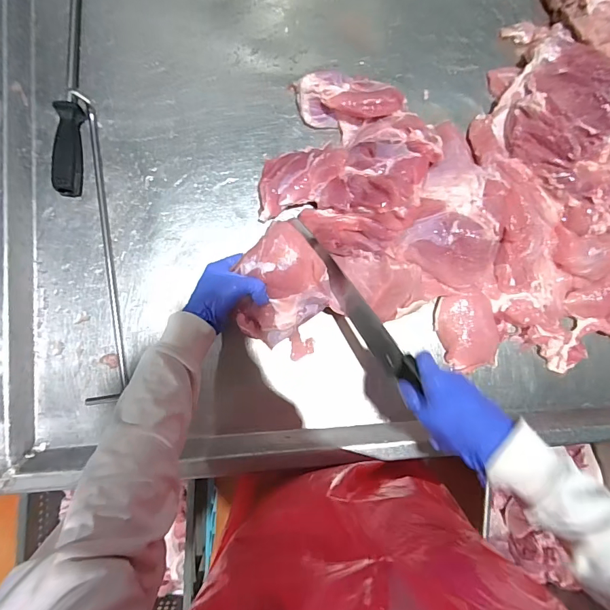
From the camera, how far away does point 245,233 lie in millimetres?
598

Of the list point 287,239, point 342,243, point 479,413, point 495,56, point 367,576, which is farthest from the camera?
point 495,56

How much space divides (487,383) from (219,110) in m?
0.59

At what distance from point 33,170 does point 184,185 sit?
20.3 centimetres

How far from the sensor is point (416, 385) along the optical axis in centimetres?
45.7

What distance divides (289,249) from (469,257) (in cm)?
26.6

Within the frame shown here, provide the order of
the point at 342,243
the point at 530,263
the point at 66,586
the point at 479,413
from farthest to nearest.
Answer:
the point at 530,263 > the point at 342,243 > the point at 479,413 > the point at 66,586

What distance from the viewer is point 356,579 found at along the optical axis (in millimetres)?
252

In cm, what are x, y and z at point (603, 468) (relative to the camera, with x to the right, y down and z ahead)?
(93.1, 51.0, 124.8)

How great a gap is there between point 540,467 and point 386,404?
0.26 metres

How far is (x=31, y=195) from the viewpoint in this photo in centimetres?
55.3

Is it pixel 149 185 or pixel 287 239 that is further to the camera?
pixel 149 185

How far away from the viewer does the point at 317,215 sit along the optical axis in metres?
0.58

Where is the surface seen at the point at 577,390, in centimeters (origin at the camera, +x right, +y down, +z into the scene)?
(44.1, 13.9, 64.9)

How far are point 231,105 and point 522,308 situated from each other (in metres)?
0.54

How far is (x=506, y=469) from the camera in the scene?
360mm

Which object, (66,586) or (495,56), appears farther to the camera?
(495,56)

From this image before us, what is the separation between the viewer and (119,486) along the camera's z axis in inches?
14.29

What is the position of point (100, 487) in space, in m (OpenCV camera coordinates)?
(-0.184, 0.164, 0.359)

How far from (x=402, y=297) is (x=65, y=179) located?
1.554ft

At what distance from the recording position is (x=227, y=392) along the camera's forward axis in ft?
1.93

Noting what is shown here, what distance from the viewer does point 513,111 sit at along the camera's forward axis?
2.018ft

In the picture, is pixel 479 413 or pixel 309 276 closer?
pixel 479 413
